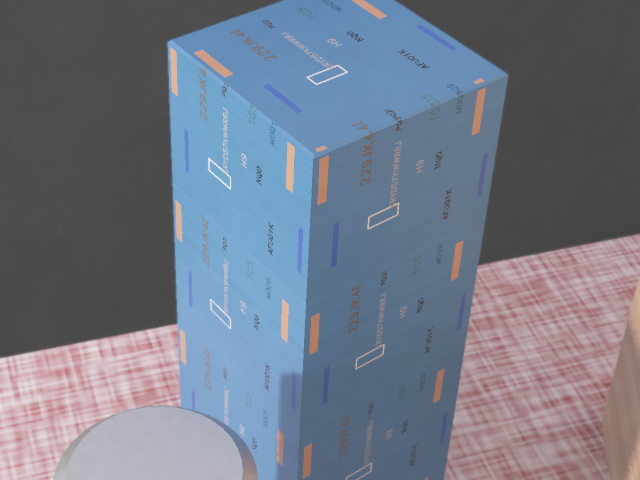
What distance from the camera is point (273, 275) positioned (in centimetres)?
38.6

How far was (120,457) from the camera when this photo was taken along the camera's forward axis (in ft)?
1.127

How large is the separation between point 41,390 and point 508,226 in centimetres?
63.3

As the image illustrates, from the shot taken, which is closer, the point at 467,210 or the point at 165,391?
the point at 467,210

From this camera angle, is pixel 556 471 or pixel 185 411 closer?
pixel 185 411

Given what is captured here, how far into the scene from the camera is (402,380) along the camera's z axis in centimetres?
43.4

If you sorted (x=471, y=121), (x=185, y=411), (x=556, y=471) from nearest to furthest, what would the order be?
1. (x=185, y=411)
2. (x=471, y=121)
3. (x=556, y=471)

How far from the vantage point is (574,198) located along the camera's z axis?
1.113 m

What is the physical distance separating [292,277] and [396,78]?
0.208ft

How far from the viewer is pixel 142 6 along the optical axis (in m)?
0.865

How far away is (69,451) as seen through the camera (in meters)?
0.347

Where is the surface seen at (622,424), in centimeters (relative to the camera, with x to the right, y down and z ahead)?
(11.5, 7.0, 50.4)

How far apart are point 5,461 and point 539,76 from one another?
0.617 meters

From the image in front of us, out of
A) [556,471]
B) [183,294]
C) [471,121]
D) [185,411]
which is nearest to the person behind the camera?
[185,411]

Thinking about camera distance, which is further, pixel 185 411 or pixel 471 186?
pixel 471 186

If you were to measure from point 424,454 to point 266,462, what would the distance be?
64 mm

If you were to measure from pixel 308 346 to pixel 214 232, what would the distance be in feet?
0.157

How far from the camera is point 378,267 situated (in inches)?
15.35

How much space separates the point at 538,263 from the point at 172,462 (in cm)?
31.0

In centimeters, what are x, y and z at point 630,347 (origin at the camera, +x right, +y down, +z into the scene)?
(11.7, 4.1, 49.9)

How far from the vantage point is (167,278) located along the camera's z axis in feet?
3.354

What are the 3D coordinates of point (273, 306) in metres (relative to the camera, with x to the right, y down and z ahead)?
(-0.014, 0.020, 0.394)

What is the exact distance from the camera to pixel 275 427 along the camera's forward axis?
425mm
